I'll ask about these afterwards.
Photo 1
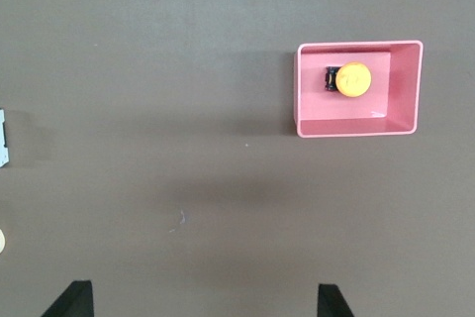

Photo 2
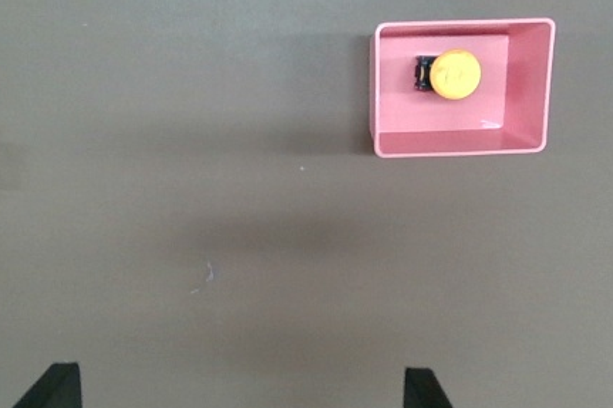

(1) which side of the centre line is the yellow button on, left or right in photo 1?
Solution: right
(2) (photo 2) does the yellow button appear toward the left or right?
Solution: right
